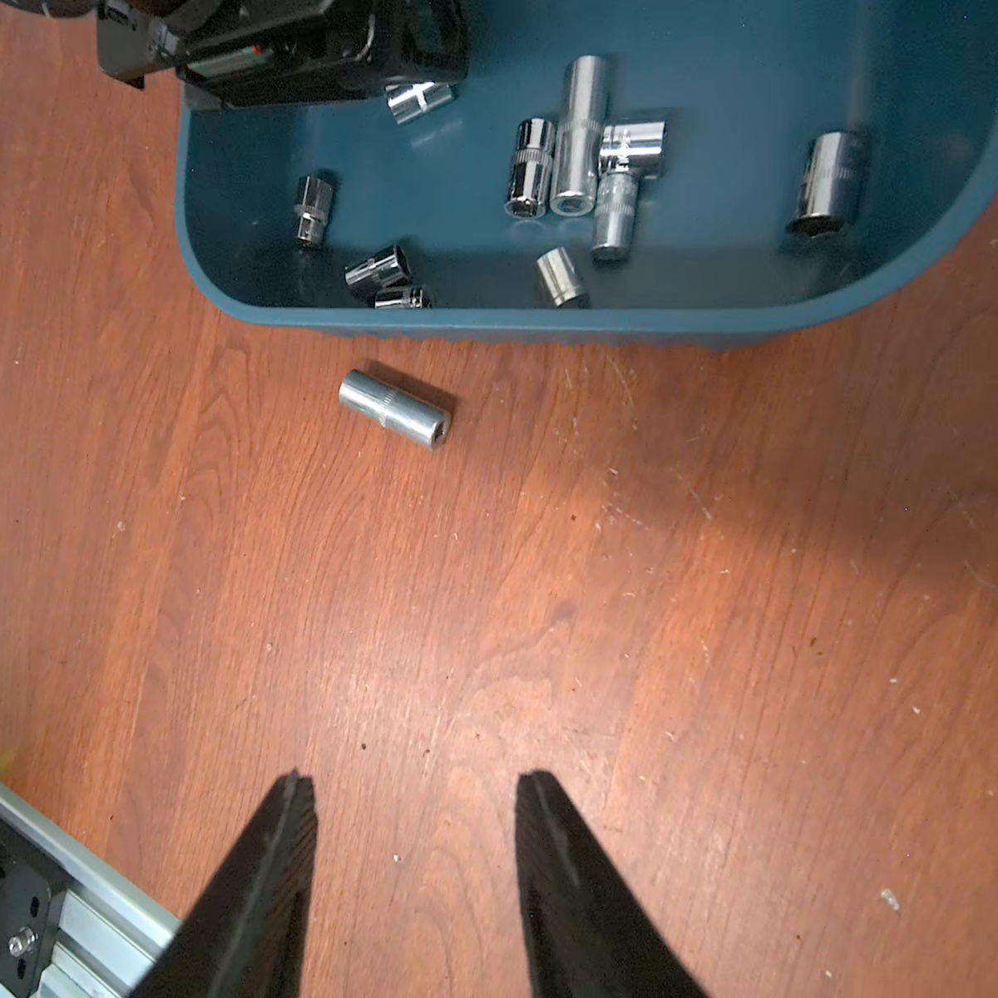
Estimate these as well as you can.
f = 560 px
Under 9 cm from my fingertips to the long chrome cylindrical socket @ (575, 185)?
[A] Yes
[B] No
B
The shallow teal-blue plastic storage box @ (758, 74) is the target. How far do I shift sideways and vertically to align?
[A] 11.3 cm to the left / 12.3 cm down
[B] 11.3 cm to the left / 12.3 cm up
[C] 11.3 cm to the right / 12.3 cm up
[D] 11.3 cm to the right / 12.3 cm down
C
how much further does the gripper need to advance to be level with the shallow teal-blue plastic storage box @ (758, 74)
[A] 17.2 cm
[B] 29.8 cm
A
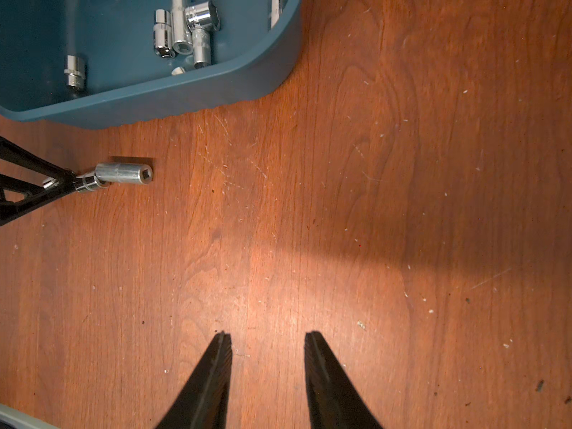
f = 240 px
Under 20 cm from my fingertips to the shallow teal-blue plastic storage box @ (27, 34)?
[A] No
[B] Yes
A
The long chrome cylindrical socket @ (163, 30) is the target. How far do I shift sideways and vertically to align?
[A] 9.1 cm to the left / 12.4 cm down
[B] 9.1 cm to the right / 12.4 cm up
[C] 9.1 cm to the left / 12.4 cm up
[D] 9.1 cm to the right / 12.4 cm down
C
how much further does the gripper need to advance to be level with the long chrome cylindrical socket @ (163, 30)
[A] 12.1 cm
[B] 17.2 cm
[C] 8.6 cm
B
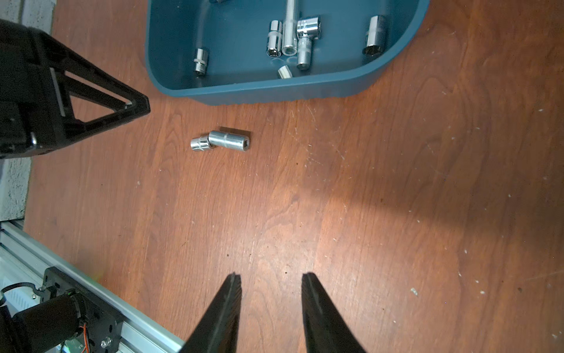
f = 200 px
Under 30 cm from my fingertips to the long chrome cylindrical socket @ (275, 31)?
[A] Yes
[B] No
A
The shallow teal-blue plastic storage box @ (226, 27) is the target. How far do I shift sideways and vertically to align?
[A] 6.3 cm to the right / 13.0 cm down
[B] 6.3 cm to the left / 13.0 cm down
[C] 6.3 cm to the right / 13.0 cm up
[D] 6.3 cm to the left / 13.0 cm up
D
how much further does the gripper need to advance to be level with the shallow teal-blue plastic storage box @ (226, 27)
[A] 36.6 cm
[B] 23.0 cm
[C] 14.5 cm
[D] 9.1 cm
B
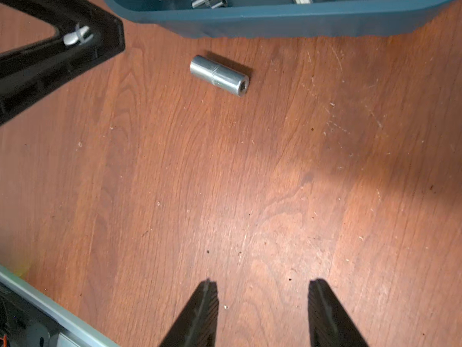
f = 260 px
Under 9 cm from my fingertips to the shallow teal-blue plastic storage box @ (385, 2)?
[A] No
[B] Yes
A
The long chrome cylindrical socket @ (211, 71) is the target. How far do I shift sideways and vertically to align?
[A] 4.6 cm to the right / 4.9 cm up
[B] 4.6 cm to the left / 4.9 cm up
[C] 4.6 cm to the left / 4.9 cm down
[D] 4.6 cm to the right / 4.9 cm down
B
how much further does the gripper need to advance to be level with the long chrome cylindrical socket @ (211, 71)
[A] 7.2 cm
[B] 3.6 cm
[C] 14.4 cm
[D] 29.0 cm
C
